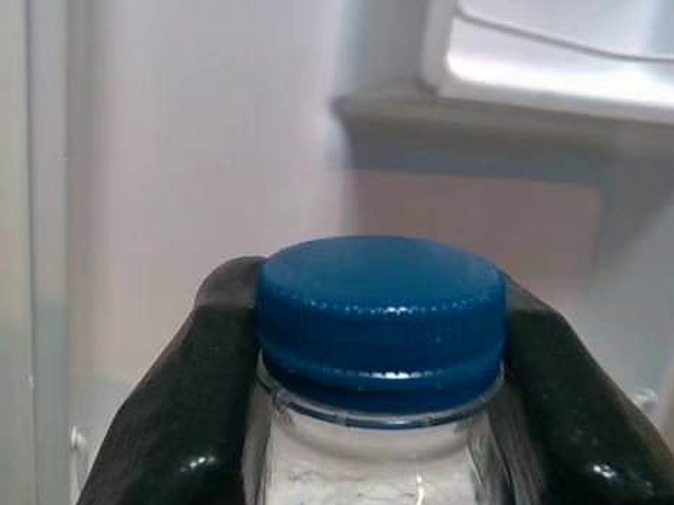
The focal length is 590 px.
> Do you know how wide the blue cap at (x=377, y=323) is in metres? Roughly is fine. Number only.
0.03
